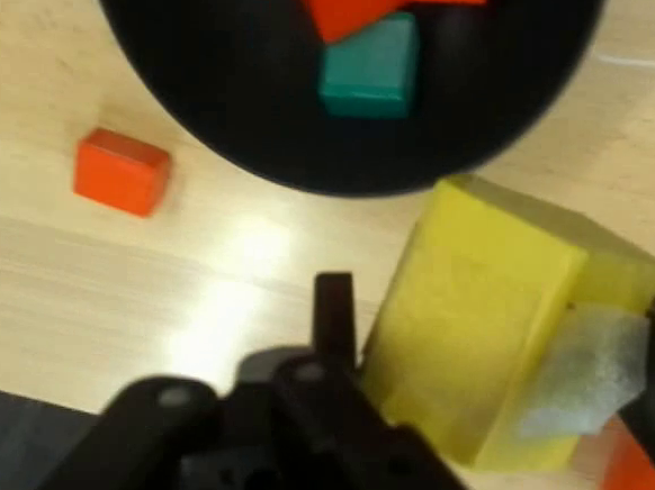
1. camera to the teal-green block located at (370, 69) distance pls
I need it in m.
0.311 metres
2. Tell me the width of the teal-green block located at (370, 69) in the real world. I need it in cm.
3.6 centimetres
